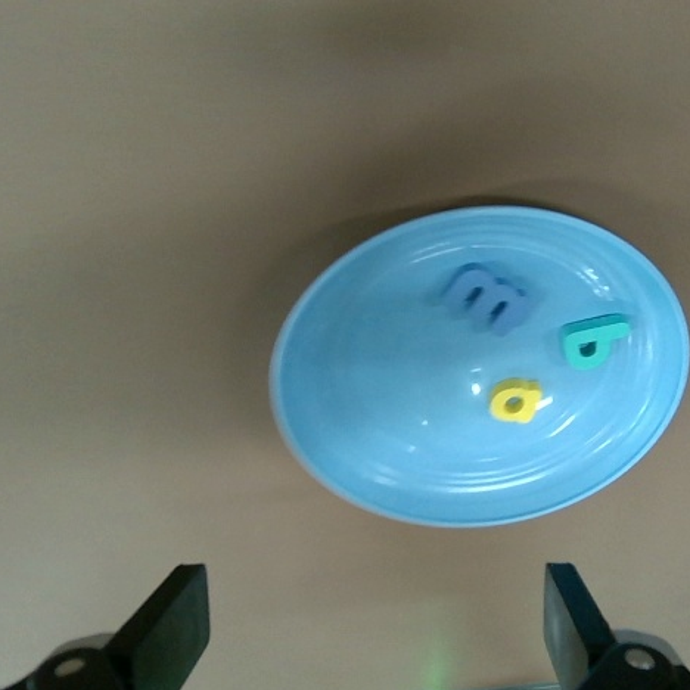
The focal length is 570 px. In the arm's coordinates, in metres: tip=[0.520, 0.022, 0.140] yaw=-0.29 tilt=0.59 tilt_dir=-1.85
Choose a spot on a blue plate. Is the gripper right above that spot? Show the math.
Blue plate: pixel (381, 398)
Going straight down, the gripper lands at: (387, 310)
Offset right in the image ≈ -0.006 m
Offset up in the image ≈ -0.054 m
Image right, in the arm's axes = (cos(yaw), sin(yaw)) = (cos(-0.29), sin(-0.29)) = (0.958, -0.286)
Image up, in the arm's axes = (-sin(yaw), cos(yaw)) = (0.286, 0.958)
Move = offset right * image right + offset up * image up = -0.006 * (0.958, -0.286) + (-0.054) * (0.286, 0.958) = (-0.021, -0.050) m
Target = tip + move = (0.520, 0.022) + (-0.021, -0.050) = (0.499, -0.028) m
Length of the move = sqrt((-0.021)^2 + (-0.050)^2) = 0.054 m
Lined up (within 0.02 m)? 0.054 >= 0.02, so no
